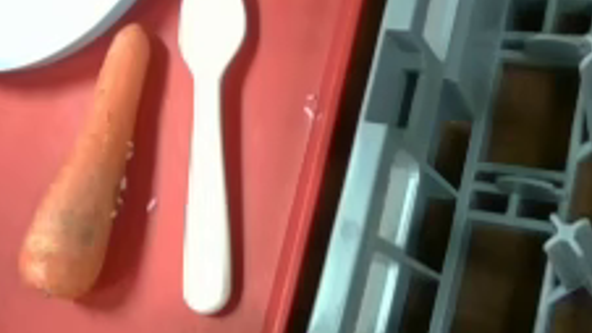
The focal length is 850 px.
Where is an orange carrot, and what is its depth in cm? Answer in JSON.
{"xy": [61, 260], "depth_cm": 36.4}
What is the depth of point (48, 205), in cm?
37.4
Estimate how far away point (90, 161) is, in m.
0.381
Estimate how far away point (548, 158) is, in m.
0.320
